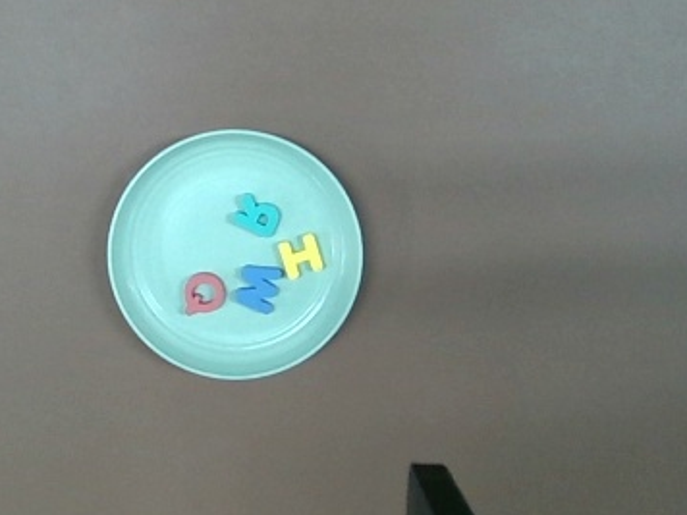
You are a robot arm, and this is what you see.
Query: will need to grip the blue plate, how wide is it
(A) 19.8 centimeters
(B) 29.4 centimeters
Result: A
Query: How far into the scene is the blue plate, counting from the camera?
(A) 60.3 centimeters
(B) 119.8 centimeters
Result: A
